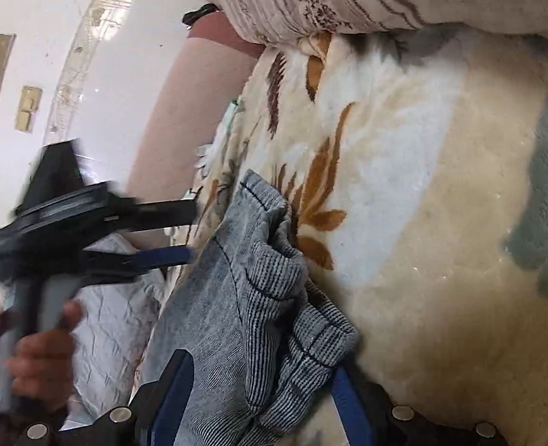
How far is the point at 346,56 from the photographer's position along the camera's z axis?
161mm

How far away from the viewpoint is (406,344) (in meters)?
0.08

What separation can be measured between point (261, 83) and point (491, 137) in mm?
425

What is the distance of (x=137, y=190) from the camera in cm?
74.5

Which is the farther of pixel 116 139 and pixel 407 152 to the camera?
pixel 116 139

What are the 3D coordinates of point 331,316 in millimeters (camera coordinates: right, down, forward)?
(22, 35, 110)

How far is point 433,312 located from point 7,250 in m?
0.24

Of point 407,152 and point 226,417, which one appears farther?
point 226,417

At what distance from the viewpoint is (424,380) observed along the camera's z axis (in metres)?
0.07

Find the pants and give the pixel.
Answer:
(224, 313)

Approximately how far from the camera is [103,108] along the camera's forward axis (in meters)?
0.84

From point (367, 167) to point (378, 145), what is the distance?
0.036ft

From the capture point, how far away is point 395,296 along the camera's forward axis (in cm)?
9.2

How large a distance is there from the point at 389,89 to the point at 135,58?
956 mm

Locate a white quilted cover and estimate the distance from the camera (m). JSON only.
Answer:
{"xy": [111, 313], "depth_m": 0.605}

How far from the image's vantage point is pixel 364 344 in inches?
3.82

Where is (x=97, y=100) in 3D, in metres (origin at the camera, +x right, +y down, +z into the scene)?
(-0.569, -0.437, 0.819)

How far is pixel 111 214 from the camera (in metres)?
0.17

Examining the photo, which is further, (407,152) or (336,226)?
(336,226)
